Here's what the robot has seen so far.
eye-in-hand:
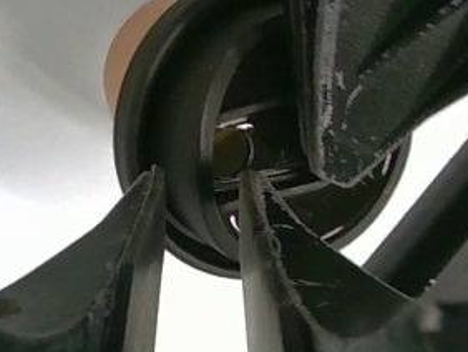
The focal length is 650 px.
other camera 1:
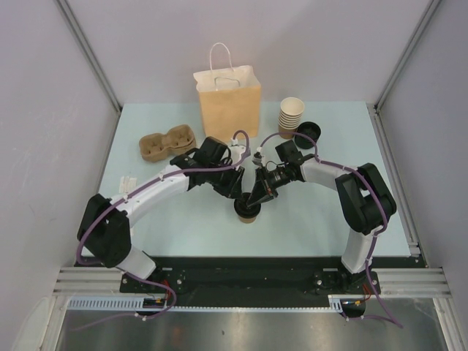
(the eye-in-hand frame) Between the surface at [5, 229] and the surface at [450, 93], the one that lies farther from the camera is the surface at [5, 229].
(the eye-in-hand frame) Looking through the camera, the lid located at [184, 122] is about fifteen centimetres away.
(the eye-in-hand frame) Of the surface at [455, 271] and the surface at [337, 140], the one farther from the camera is the surface at [455, 271].
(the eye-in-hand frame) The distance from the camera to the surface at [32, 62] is twenty-four centimetres.
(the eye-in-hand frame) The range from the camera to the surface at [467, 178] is thirty-four centimetres.
